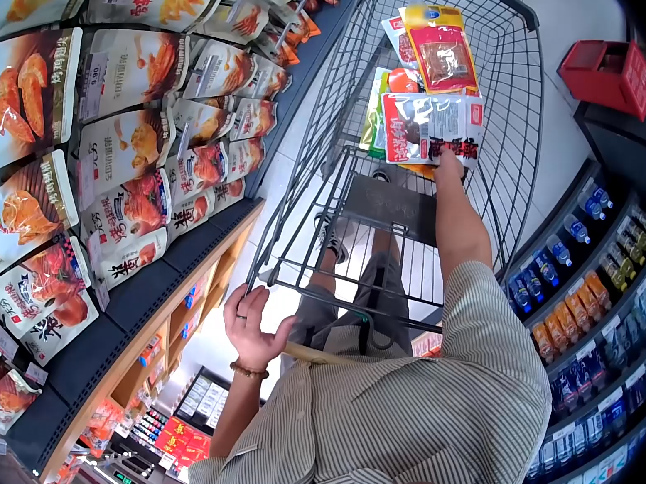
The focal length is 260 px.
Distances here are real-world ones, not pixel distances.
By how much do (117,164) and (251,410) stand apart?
553 millimetres

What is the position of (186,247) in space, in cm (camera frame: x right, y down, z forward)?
(-51.3, 2.2, 86.7)

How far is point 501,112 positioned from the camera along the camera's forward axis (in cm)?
46.3

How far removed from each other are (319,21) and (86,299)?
4.168 feet

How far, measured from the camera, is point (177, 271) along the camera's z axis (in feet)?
2.571

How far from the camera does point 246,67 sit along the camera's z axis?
0.596 metres

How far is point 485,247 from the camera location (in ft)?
1.167

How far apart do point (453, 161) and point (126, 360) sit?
3.364 feet

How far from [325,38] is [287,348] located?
1.110 meters

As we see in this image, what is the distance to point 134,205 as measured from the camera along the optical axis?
18.84 inches

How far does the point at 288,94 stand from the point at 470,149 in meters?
0.765

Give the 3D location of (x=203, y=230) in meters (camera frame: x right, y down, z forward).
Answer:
(-0.491, -0.049, 0.972)

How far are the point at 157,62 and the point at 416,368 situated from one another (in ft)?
2.080

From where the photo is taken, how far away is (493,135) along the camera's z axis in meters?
0.507

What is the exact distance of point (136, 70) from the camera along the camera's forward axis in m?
0.282

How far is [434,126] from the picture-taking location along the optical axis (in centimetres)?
60.7

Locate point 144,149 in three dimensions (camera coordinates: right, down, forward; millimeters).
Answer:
(-386, -204, 431)

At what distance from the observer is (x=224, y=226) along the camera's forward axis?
106.6cm
